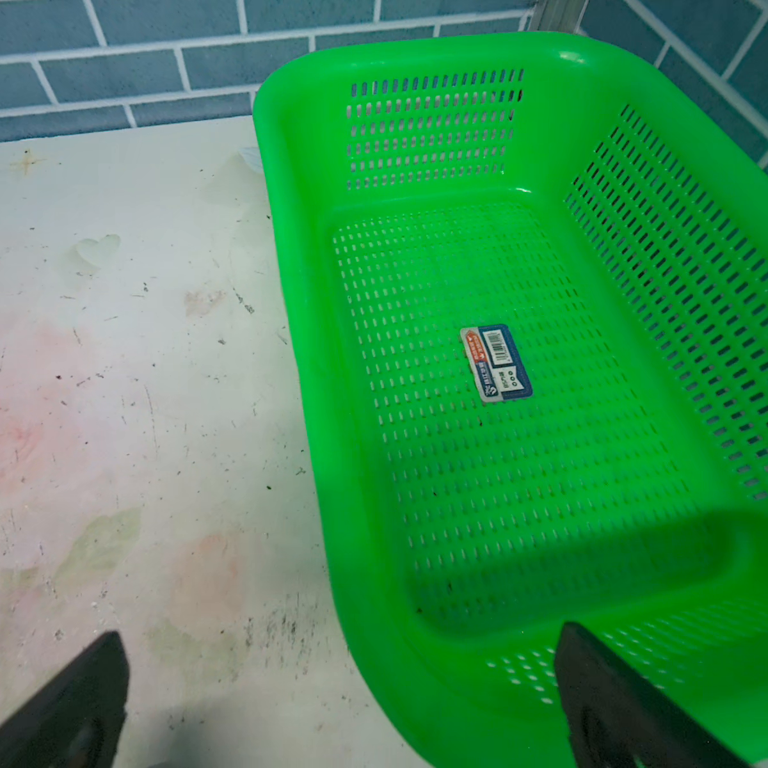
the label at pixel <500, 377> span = 2 inches
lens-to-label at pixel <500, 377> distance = 11 inches
